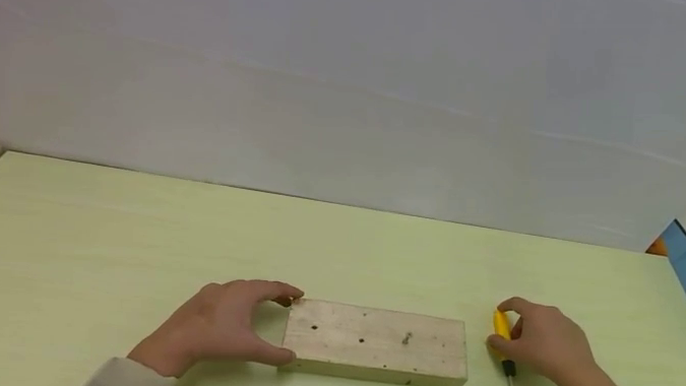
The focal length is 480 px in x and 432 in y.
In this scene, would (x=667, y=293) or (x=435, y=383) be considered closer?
(x=435, y=383)

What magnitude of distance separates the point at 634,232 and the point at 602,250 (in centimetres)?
5.6

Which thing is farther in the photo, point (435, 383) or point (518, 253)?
point (518, 253)

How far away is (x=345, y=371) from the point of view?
50.9cm

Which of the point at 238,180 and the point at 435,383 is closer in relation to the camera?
the point at 435,383

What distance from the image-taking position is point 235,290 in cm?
49.6

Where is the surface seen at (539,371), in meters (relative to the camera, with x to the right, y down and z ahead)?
(0.210, 0.212, 0.496)

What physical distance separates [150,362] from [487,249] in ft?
1.506

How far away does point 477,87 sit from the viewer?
0.560 metres

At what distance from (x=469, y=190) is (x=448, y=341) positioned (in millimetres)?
241

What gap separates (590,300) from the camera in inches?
24.91

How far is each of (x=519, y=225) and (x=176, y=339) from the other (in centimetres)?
50.5

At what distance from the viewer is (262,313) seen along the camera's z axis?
1.880 ft

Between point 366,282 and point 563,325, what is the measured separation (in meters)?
0.229

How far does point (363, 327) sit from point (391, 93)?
29.9 cm

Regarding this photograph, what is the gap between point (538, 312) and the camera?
20.14 inches

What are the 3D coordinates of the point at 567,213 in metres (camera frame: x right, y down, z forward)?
(0.331, 0.033, 0.688)

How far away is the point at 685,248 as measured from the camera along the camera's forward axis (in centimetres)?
67.3

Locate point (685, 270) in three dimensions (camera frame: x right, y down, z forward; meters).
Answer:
(0.505, 0.127, 0.671)

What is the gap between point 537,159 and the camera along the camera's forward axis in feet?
2.050

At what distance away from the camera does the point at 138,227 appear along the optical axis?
0.622 metres
